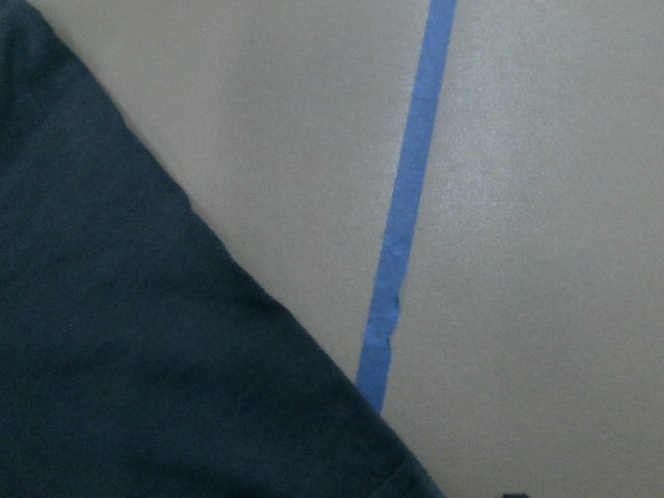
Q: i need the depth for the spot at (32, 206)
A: About 17.5 cm.
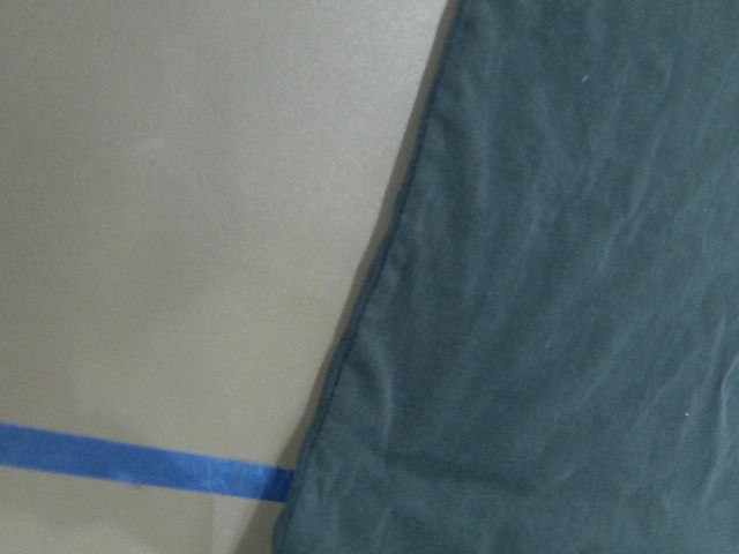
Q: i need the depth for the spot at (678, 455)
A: About 22.8 cm.
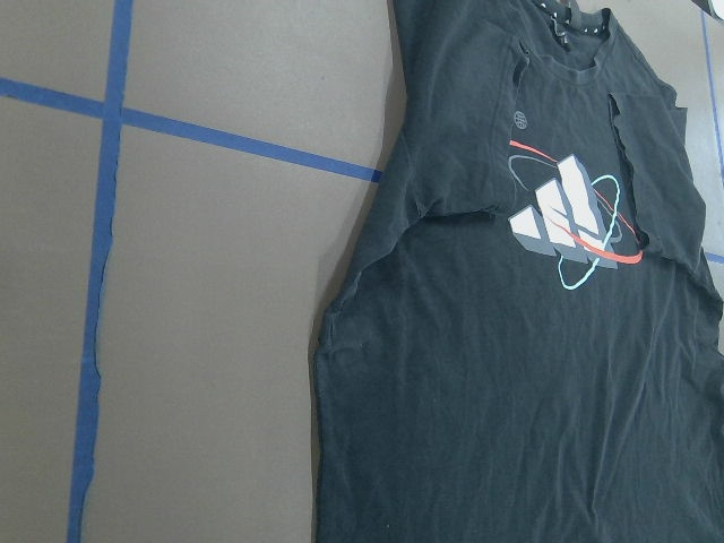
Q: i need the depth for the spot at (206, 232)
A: About 31.3 cm.
